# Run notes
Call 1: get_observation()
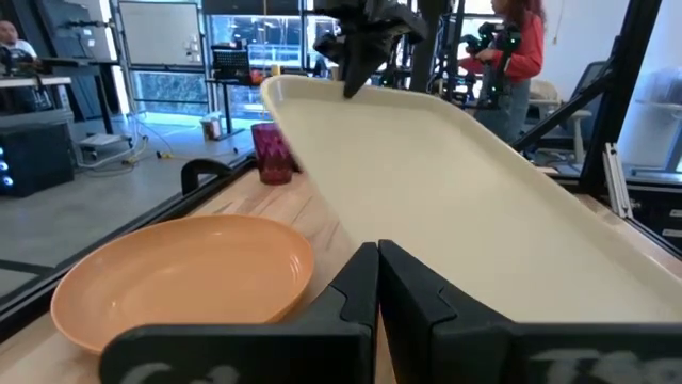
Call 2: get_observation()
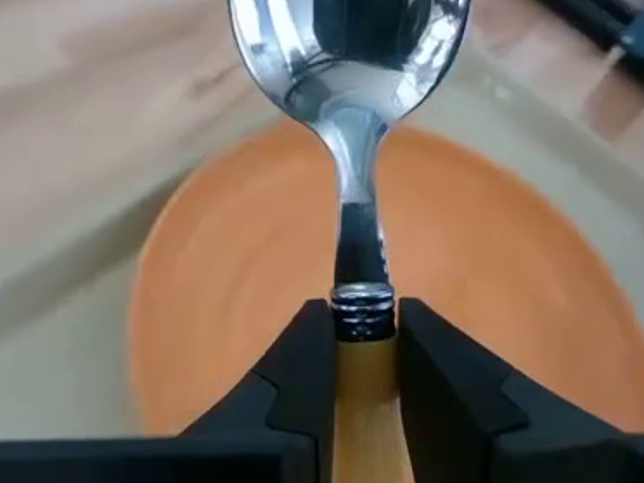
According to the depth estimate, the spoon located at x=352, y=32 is 0.3 feet from the camera.
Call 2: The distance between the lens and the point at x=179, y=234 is 0.8 feet.
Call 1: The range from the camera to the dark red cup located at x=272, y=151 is 2.2 feet.
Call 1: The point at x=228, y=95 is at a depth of 14.4 feet.
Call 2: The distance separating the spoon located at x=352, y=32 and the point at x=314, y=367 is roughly 0.2 feet.
